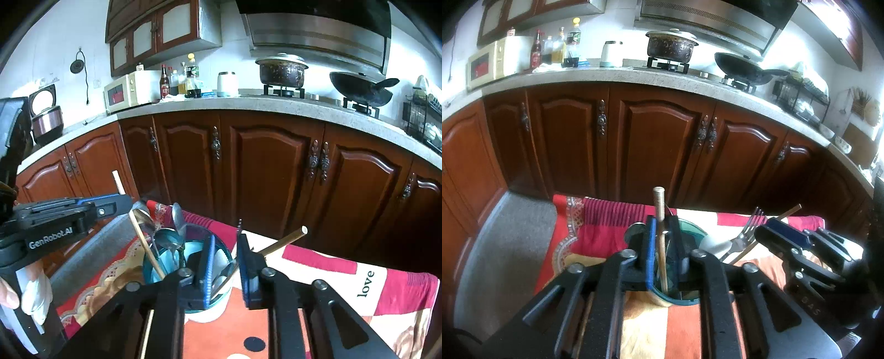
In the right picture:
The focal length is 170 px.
**Point (711, 271) — depth?
a: 43 millimeters
b: 29 millimeters
c: 65 millimeters**
c

**What distance separates point (781, 65) from the camera?
a: 1696 millimeters
b: 799 millimeters**
b

**Let me know the depth of the wooden chopstick at (660, 218).
a: 437 millimeters
b: 120 millimeters
c: 63 millimeters
d: 229 millimeters**
b

**What's the camera's distance to point (736, 122)?
a: 616 millimeters
b: 378 millimeters**
a

